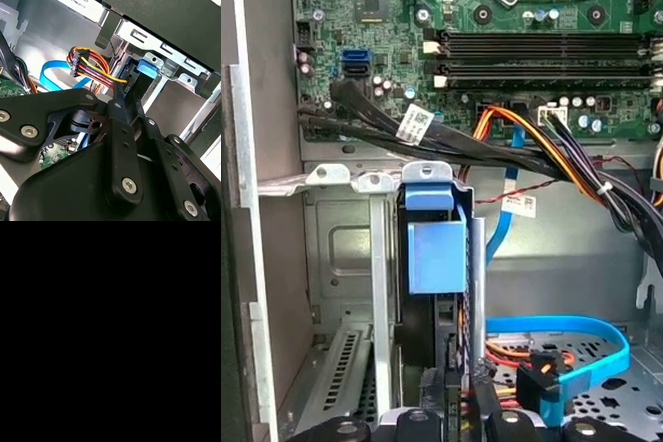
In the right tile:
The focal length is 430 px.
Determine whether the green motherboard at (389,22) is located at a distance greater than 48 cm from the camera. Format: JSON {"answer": false}
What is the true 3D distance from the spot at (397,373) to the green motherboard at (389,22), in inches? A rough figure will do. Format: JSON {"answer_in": 8}
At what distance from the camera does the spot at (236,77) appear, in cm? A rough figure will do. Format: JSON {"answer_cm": 13}
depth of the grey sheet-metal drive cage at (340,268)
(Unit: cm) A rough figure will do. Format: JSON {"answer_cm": 31}
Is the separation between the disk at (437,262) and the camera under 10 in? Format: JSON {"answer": true}
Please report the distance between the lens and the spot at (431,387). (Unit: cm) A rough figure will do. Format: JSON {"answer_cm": 15}
